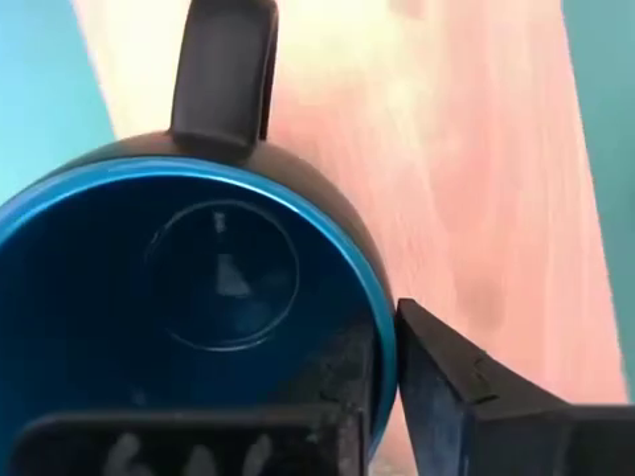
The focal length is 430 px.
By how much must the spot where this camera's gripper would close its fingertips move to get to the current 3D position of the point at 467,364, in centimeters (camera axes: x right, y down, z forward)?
(0.7, 0.1, -4.0)

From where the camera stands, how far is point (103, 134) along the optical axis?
22.7 cm

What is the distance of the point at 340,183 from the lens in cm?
18.1

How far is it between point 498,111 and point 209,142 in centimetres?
13.5

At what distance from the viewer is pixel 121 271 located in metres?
0.137

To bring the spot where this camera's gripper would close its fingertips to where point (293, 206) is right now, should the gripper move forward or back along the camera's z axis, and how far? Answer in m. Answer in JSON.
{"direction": "back", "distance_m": 0.031}

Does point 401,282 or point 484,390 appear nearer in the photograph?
point 484,390

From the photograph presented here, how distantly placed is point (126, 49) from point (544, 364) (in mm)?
228

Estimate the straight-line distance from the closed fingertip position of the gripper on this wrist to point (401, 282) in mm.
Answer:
79

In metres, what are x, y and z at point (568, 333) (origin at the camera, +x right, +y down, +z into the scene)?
(0.116, 0.044, 0.190)

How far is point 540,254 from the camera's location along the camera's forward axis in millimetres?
184

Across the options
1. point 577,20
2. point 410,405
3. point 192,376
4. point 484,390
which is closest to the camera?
point 484,390

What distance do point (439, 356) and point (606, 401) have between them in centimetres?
18.2

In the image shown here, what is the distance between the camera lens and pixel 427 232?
0.183 m

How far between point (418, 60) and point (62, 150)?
0.601 ft

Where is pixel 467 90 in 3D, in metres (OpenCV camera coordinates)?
(0.063, -0.062, 0.175)

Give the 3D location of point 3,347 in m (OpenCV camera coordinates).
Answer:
(-0.070, 0.025, 0.100)

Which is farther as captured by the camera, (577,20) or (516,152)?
(577,20)

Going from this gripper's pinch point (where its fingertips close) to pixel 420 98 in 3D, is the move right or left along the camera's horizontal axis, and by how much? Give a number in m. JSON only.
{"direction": "right", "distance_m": 0.026}

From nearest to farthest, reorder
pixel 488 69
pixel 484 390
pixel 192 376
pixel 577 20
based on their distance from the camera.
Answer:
pixel 484 390 → pixel 192 376 → pixel 488 69 → pixel 577 20

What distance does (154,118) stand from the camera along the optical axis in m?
0.182

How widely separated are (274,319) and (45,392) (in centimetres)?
6.9

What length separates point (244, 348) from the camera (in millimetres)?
150

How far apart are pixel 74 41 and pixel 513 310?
0.820 feet

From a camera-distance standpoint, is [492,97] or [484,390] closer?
[484,390]

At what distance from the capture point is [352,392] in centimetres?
6.1

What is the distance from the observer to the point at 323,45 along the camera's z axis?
0.576ft
